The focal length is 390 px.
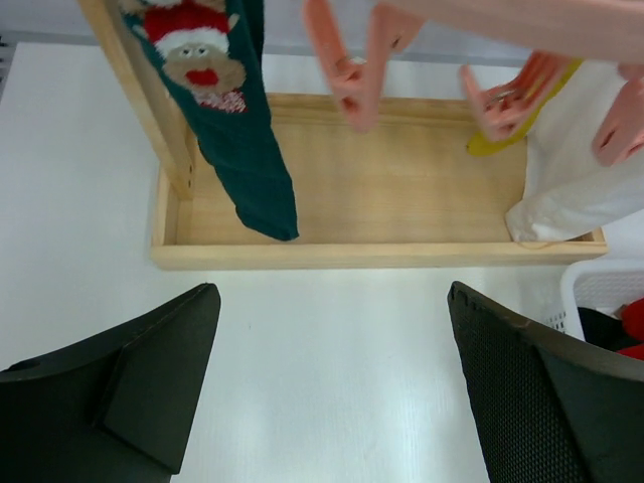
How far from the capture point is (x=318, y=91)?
612mm

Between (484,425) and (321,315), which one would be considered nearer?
(484,425)

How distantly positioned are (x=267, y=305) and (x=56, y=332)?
0.791 ft

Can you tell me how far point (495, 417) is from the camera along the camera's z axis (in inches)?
4.20

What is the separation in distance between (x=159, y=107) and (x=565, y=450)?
15.51 inches

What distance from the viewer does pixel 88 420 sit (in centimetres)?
7.3

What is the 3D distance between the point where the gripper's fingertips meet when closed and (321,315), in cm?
34.4

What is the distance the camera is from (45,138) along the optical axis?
53.1cm

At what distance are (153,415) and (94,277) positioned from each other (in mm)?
444

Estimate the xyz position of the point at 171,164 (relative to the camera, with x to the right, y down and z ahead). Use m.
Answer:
(-0.173, -0.086, 0.435)

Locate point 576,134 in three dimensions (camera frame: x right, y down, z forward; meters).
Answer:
(0.310, -0.134, 0.485)

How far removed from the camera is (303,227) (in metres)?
0.520

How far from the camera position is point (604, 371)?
68mm

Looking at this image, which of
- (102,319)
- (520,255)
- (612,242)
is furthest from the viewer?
(612,242)

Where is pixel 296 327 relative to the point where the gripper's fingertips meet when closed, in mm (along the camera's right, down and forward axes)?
(-38, 84, 328)

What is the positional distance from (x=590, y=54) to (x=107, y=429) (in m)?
0.167

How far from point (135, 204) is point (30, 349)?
203mm

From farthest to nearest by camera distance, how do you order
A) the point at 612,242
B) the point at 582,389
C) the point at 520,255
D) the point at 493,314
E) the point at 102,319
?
the point at 612,242 > the point at 520,255 > the point at 102,319 > the point at 493,314 > the point at 582,389

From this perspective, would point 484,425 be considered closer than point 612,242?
Yes

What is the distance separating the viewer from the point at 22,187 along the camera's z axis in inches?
19.79

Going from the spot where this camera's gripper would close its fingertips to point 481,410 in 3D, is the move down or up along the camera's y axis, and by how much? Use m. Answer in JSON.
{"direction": "down", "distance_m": 0.031}

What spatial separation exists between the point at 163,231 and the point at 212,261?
0.065 meters

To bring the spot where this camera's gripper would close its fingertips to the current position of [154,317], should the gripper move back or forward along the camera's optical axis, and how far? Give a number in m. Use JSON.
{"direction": "back", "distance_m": 0.041}

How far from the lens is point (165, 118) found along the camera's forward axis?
1.281 ft

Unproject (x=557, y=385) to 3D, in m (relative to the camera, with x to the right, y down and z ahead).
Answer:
(0.045, 0.028, 0.076)

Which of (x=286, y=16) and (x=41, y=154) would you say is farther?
(x=286, y=16)

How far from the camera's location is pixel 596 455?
0.066m
